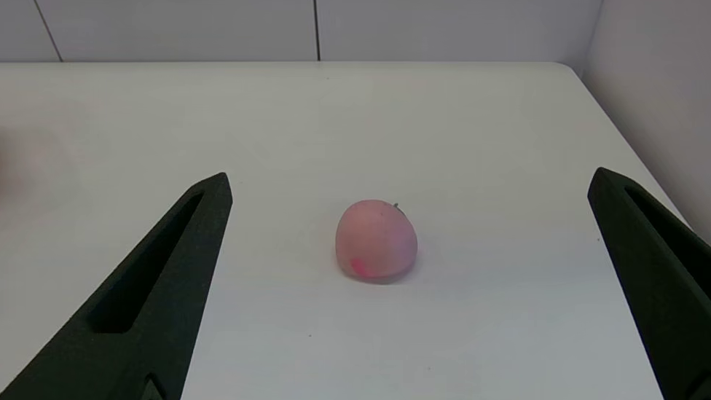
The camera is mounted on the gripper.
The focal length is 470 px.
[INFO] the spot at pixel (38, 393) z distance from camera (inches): 2.6
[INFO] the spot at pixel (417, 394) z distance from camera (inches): 11.1
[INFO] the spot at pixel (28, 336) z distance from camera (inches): 12.9
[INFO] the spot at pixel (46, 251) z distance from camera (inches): 15.6
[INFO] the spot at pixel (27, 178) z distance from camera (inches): 19.1
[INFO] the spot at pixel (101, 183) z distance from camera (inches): 18.6
